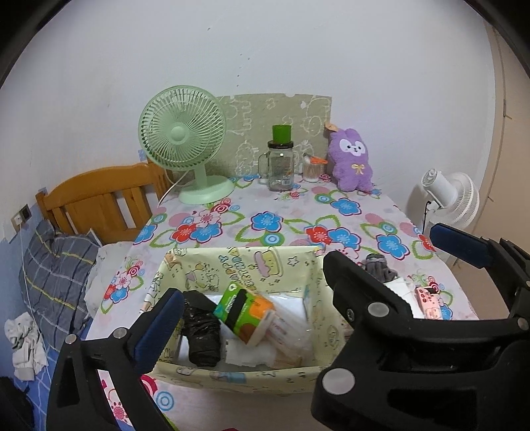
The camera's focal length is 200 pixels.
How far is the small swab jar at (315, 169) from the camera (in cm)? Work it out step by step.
Real span ≈ 7.4 cm
Endpoints: (302, 166), (324, 172)
Span in the image = sqrt((324 - 302)^2 + (172 - 166)^2) = 23 px
Distance from the camera = focal length * real span / span in the image = 200 * 7.4 / 23 = 64.3 cm
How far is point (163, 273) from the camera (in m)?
0.221
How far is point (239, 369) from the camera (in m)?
0.202
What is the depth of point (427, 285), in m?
0.288
